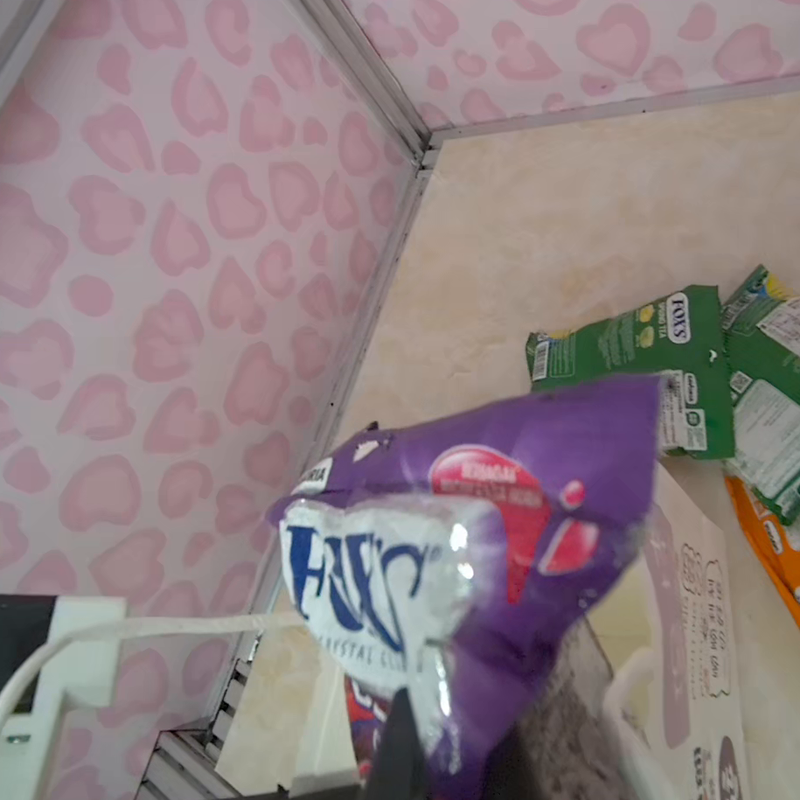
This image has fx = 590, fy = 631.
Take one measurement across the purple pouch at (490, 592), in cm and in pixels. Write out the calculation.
Physical size ≈ 5.1 cm
Opposite edges: (350, 675), (652, 497)
Apparent size = √((652 - 350)² + (675 - 497)²) = 351 px
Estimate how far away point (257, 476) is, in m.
0.685
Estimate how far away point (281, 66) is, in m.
0.641
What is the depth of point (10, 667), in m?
0.169
